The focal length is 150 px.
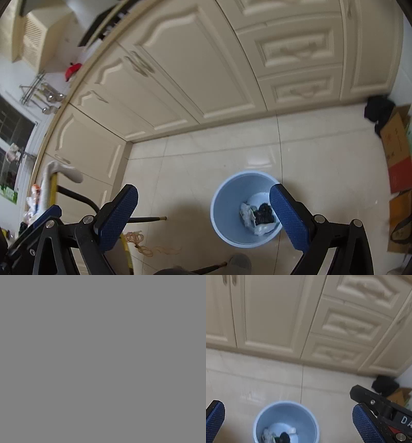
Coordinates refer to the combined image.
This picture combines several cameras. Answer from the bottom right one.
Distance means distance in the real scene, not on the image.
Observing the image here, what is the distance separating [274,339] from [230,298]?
275mm

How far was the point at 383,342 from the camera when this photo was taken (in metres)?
0.698

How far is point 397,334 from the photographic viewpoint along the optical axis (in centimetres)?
64.7

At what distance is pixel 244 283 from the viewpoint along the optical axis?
19.64 inches

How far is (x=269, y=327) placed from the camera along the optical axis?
668mm

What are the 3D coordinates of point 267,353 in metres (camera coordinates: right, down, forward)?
(-0.225, -0.027, 0.839)

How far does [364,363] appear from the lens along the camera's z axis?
819mm

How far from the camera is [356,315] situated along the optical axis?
595 mm

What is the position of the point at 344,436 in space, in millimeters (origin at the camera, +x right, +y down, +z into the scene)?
(203, 409, 772)

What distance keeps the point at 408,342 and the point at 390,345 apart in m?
0.099

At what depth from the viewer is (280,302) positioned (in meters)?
0.570

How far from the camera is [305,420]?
637 mm

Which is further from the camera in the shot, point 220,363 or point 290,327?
point 220,363

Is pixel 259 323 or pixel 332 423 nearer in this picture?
pixel 259 323

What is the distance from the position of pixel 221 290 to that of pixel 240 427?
62.0cm

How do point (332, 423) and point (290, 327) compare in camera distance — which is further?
point (332, 423)

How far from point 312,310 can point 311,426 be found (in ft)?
1.532
